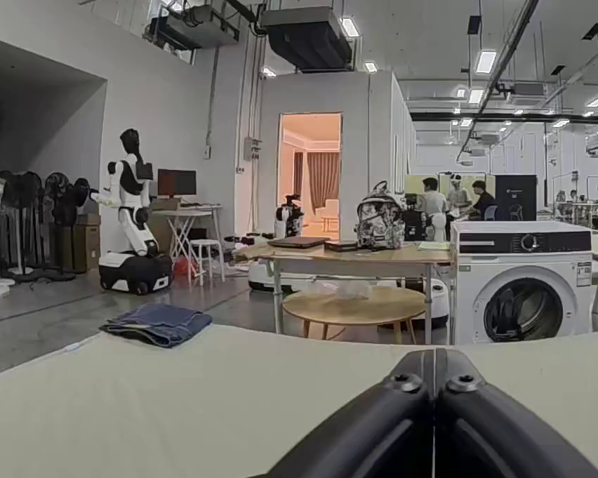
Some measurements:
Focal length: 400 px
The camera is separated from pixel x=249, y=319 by 131.1 inches.
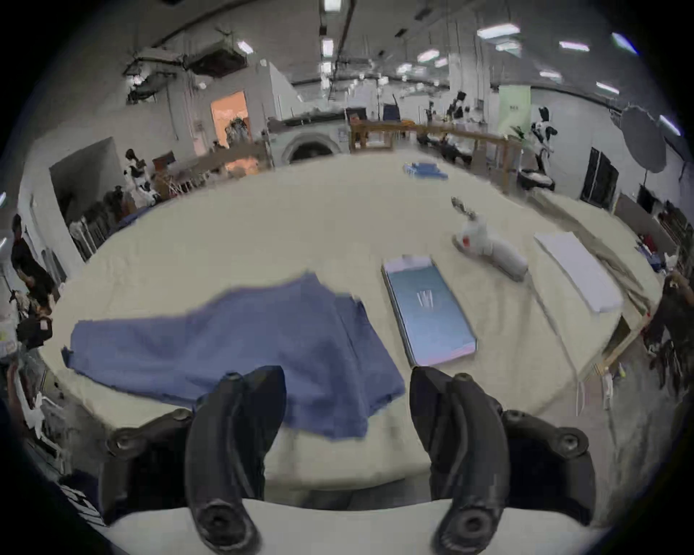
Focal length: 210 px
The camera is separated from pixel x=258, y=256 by 13.7 inches.
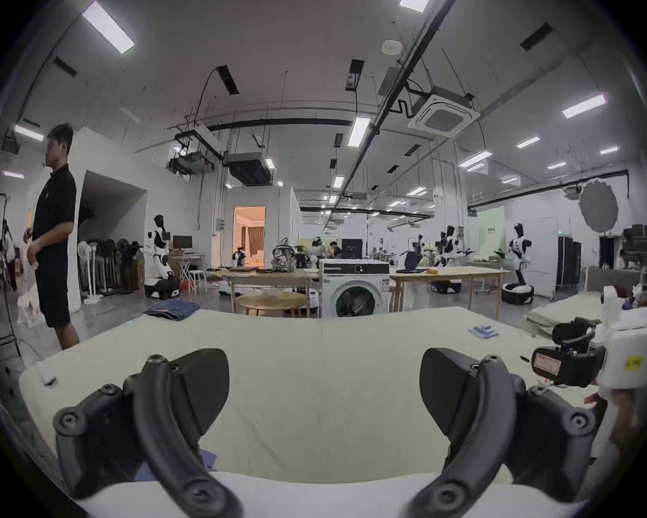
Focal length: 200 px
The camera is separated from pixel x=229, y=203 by 252.7 inches.
